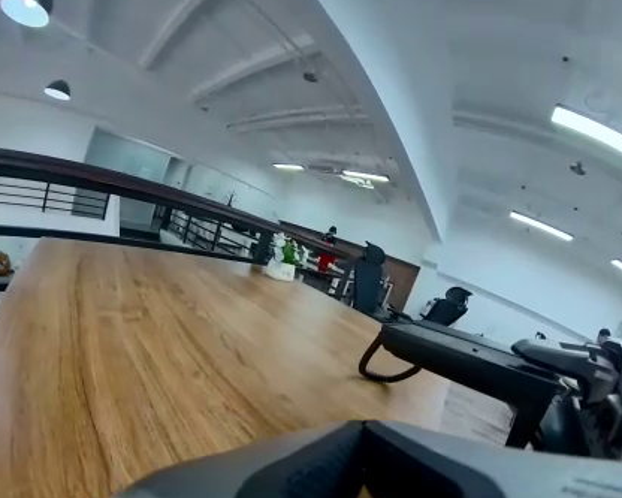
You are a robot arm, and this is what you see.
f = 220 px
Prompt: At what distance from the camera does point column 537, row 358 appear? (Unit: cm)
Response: 13.1 cm.

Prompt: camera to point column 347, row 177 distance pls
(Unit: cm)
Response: Estimated at 543.3 cm.

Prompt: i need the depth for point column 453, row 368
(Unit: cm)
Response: It's 17.3 cm away.

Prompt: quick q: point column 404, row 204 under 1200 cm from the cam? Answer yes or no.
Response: yes

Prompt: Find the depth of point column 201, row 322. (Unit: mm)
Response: Its depth is about 379 mm.

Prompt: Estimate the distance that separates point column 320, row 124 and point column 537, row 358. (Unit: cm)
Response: Estimated: 537.3 cm.

